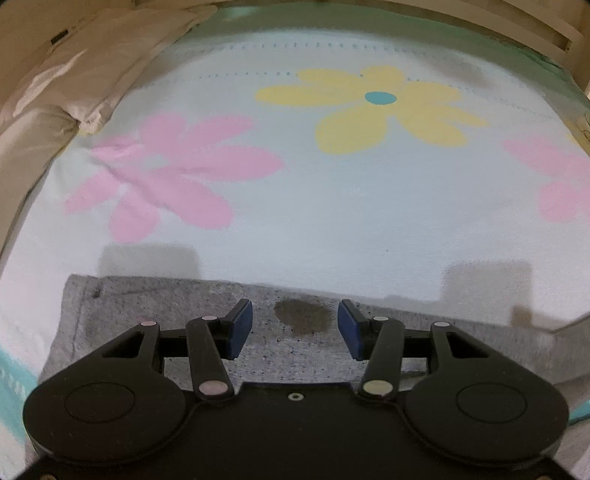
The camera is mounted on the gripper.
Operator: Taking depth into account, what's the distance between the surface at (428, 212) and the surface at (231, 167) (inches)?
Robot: approximately 8.3 in
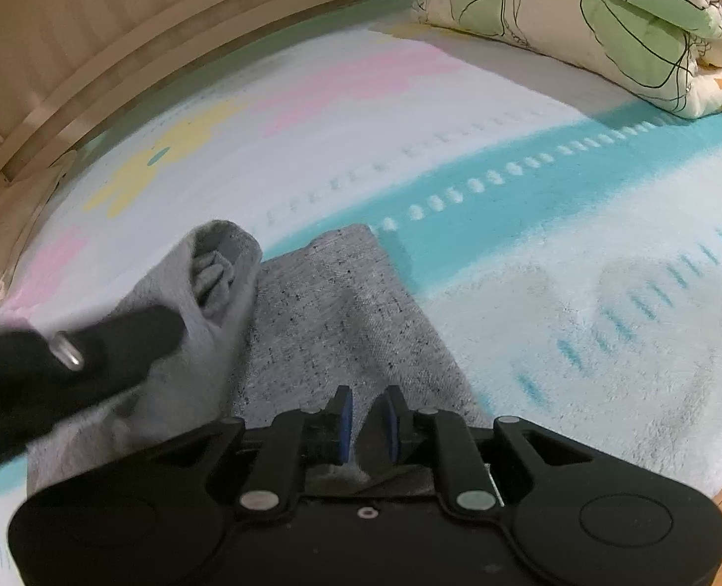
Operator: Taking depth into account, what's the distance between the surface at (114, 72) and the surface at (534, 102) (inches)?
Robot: approximately 52.8 in
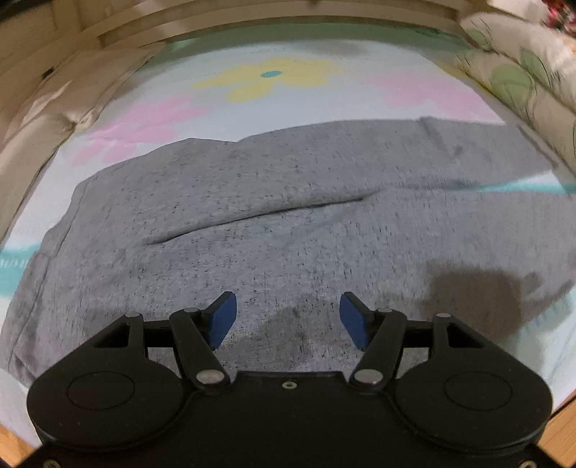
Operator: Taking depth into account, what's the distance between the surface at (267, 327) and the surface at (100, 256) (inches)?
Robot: approximately 7.5 in
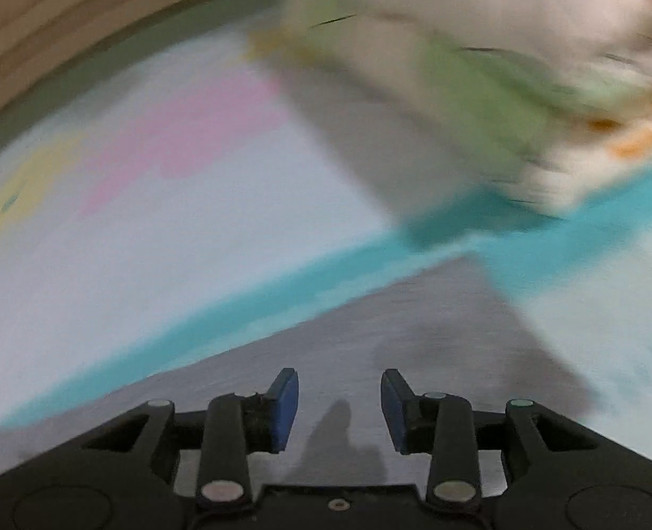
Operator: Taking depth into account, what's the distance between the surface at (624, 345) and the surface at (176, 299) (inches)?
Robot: approximately 14.5 in
